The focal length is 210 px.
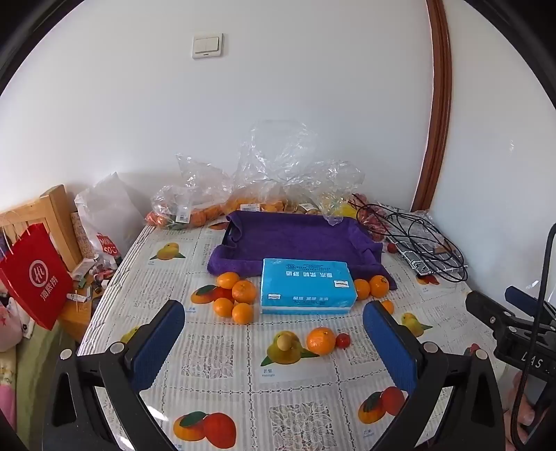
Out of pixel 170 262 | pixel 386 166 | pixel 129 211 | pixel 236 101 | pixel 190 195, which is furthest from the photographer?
pixel 386 166

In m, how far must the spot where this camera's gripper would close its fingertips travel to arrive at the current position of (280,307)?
0.216

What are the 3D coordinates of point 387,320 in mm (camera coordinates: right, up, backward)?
(52, -37, -84)

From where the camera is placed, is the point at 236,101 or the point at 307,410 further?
the point at 236,101

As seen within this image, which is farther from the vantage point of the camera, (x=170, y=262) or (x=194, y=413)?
(x=170, y=262)

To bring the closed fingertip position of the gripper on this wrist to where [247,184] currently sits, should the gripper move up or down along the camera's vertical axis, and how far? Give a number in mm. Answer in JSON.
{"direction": "up", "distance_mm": 156}

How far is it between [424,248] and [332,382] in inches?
18.47

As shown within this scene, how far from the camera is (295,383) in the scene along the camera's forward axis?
24.4 cm

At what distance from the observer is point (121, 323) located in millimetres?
285

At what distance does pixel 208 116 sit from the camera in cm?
52.4

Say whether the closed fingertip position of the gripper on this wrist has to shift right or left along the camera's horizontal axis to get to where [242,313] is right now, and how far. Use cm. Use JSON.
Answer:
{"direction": "left", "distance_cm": 4.8}

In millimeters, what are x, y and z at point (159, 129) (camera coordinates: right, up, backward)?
(-353, 343, -522)

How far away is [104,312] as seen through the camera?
29.3 centimetres

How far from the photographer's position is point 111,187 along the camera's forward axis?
47.7 cm

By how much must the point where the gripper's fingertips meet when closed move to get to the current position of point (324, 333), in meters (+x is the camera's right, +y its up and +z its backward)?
(0.070, -0.095, -0.146)

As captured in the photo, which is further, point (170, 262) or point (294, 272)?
point (170, 262)

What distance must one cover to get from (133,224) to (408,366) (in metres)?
0.709

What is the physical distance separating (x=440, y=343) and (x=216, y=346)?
0.401 m

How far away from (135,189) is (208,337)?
598 mm

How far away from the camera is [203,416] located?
0.193 m

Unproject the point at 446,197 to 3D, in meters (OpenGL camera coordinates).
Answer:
(0.625, 0.158, -0.581)

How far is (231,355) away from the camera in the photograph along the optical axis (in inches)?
10.82

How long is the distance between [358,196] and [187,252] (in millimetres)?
549

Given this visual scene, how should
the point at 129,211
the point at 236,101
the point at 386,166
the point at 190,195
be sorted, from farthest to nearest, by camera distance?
the point at 386,166
the point at 129,211
the point at 236,101
the point at 190,195

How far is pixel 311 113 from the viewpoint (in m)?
0.546

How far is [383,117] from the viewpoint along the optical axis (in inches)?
21.68

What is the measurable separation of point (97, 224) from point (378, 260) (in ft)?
2.594
